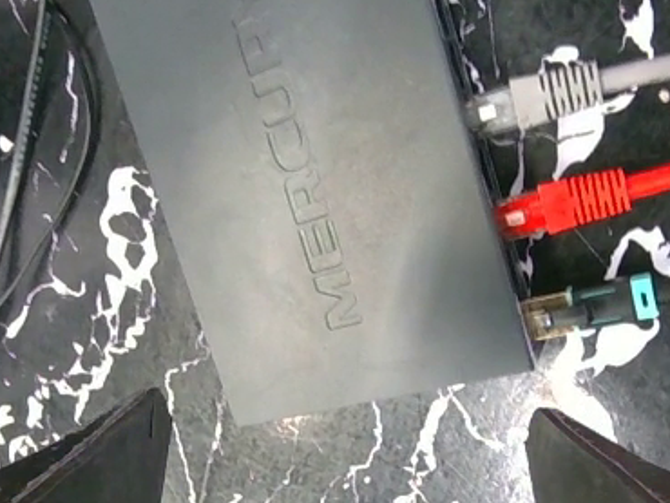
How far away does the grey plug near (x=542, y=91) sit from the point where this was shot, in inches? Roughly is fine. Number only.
7
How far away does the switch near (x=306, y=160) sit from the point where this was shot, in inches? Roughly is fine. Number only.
8
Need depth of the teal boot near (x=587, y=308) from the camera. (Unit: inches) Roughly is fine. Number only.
7
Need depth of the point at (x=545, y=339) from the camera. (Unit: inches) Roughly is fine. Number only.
8
